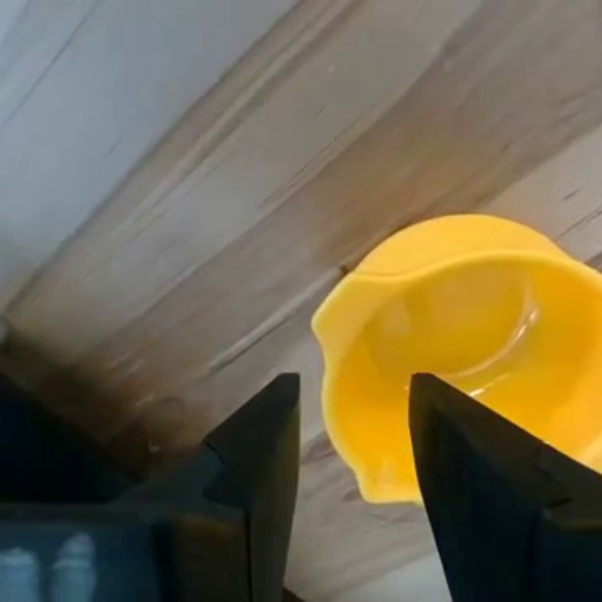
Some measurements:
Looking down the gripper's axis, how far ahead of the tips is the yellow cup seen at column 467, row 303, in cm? approximately 4.2 centimeters
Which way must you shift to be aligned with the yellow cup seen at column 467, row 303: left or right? right
